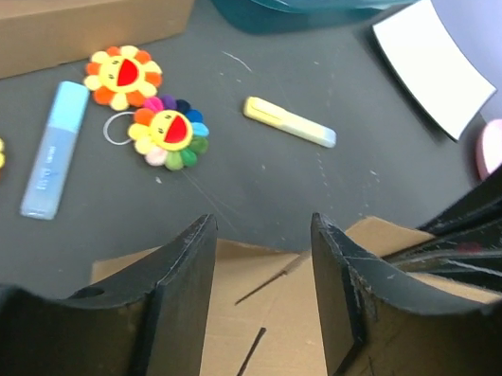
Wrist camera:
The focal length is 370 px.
Looking at this picture, how long is the blue marker, in centimeters? A rough figure will do. Don't use digits.
twelve centimetres
